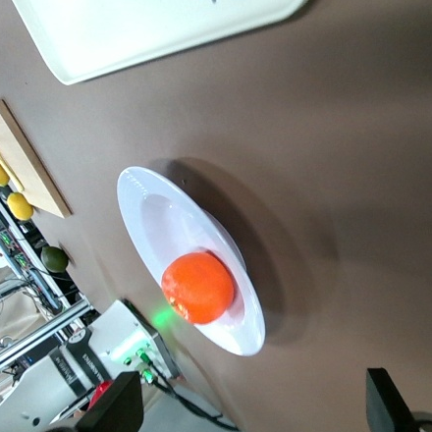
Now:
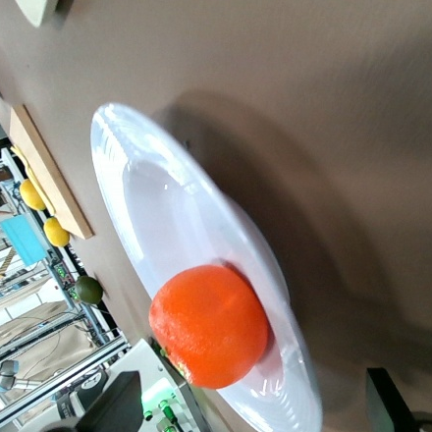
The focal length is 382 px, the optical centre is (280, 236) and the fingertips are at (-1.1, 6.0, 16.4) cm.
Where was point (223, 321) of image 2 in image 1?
[209, 285]
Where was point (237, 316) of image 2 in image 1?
[217, 282]
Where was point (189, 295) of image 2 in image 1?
[189, 270]
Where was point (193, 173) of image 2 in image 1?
[190, 204]
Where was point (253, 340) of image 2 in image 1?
[225, 296]
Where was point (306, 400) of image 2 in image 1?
[256, 323]
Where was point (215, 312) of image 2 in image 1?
[205, 280]
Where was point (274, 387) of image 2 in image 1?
[237, 321]
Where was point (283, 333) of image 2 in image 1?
[245, 289]
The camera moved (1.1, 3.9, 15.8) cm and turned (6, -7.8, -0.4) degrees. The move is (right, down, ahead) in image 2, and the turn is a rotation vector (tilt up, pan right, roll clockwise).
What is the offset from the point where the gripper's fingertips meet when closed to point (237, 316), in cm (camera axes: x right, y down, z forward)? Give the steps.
Match in image 1: (217, 282)
Lens distortion: small
Without the rotation = (217, 282) rotated by (-6, 7.8, 0.4) degrees = (268, 322)
Disparity in x = 268 - 237 = 31 px
Pixels from centre = 268 - 280 = -12 px
Depth = (focal length · move right - pixels from centre · move ahead) / disparity = (382 · 1.1 - (-12) · 15.8) / 31 = (420.2 - (-189.6)) / 31 = 609.8 / 31 = 19.7 cm
Right of the camera = (x - centre x) · depth / focal length = (237 - 280) · 19.7 / 382 = -2.2 cm
Down from the camera = (y - centre y) · depth / focal length = (316 - 236) · 19.7 / 382 = 4.1 cm
From the fingertips = (right, down, depth) - fingertips = (-2.2, 4.1, 19.7) - (-1.1, 6.0, 16.4) = (-1.1, -1.9, 3.3) cm
Between the fingers? no
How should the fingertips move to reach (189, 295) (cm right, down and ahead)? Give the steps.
Match in image 1: (189, 270)
Lens distortion: small
Without the rotation = (189, 270) rotated by (-6, 7.8, 0.4) degrees = (241, 309)
Disparity in x = 241 - 189 = 52 px
Pixels from centre = 241 - 280 = -39 px
Depth = (focal length · move right - pixels from centre · move ahead) / disparity = (382 · 1.1 - (-39) · 15.8) / 52 = (420.2 - (-616.2)) / 52 = 1036.4 / 52 = 19.9 cm
Right of the camera = (x - centre x) · depth / focal length = (189 - 280) · 19.9 / 382 = -4.7 cm
Down from the camera = (y - centre y) · depth / focal length = (295 - 236) · 19.9 / 382 = 3.1 cm
From the fingertips = (right, down, depth) - fingertips = (-4.7, 3.1, 19.9) - (-1.1, 6.0, 16.4) = (-3.6, -2.9, 3.5) cm
Between the fingers? no
